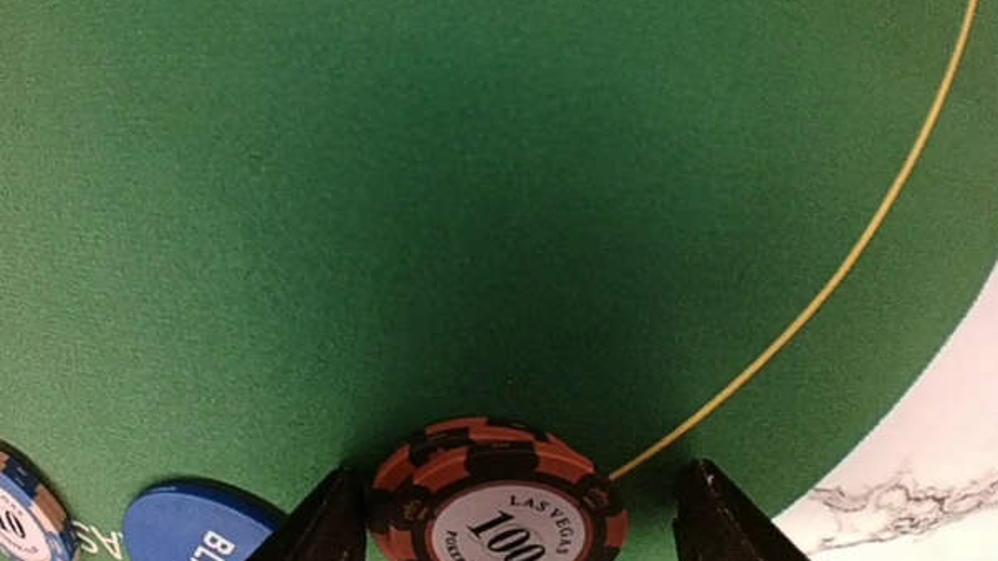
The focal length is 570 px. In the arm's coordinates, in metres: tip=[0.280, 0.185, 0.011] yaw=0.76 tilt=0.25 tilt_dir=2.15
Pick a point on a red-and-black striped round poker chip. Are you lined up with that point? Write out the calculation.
Red-and-black striped round poker chip: pixel (499, 512)
Where the gripper would land: (523, 498)
Error right in the picture ≈ -0.004 m
Error up in the picture ≈ 0.006 m (measured in the arm's xy plane; from this camera angle, the point appears below the landing spot)
Picture right, in the arm's axes = (cos(yaw), sin(yaw)) = (cos(0.76), sin(0.76)) = (0.725, 0.689)
Picture up, in the arm's axes = (-sin(yaw), cos(yaw)) = (-0.689, 0.725)
Move = error right · picture right + error up · picture up = -0.004 · (0.725, 0.689) + 0.006 · (-0.689, 0.725) = (-0.007, 0.002) m
Goal = tip + move = (0.280, 0.185) + (-0.007, 0.002) = (0.273, 0.187) m
Length of the move = √((-0.007)² + 0.002²) = 0.007 m
Lined up (within 0.02 m)? 0.007 < 0.02, so yes
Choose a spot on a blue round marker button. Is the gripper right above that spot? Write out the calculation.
Blue round marker button: pixel (197, 553)
Where the gripper would land: (523, 498)
Error right in the picture ≈ -0.067 m
Error up in the picture ≈ -0.017 m
Picture right, in the arm's axes = (cos(yaw), sin(yaw)) = (cos(0.76), sin(0.76)) = (0.725, 0.689)
Picture up, in the arm's axes = (-sin(yaw), cos(yaw)) = (-0.689, 0.725)
Move = error right · picture right + error up · picture up = -0.067 · (0.725, 0.689) + (-0.017) · (-0.689, 0.725) = (-0.037, -0.058) m
Goal = tip + move = (0.280, 0.185) + (-0.037, -0.058) = (0.243, 0.127) m
Length of the move = √((-0.037)² + (-0.058)²) = 0.069 m
Lined up (within 0.02 m)? 0.069 ≥ 0.02, so no
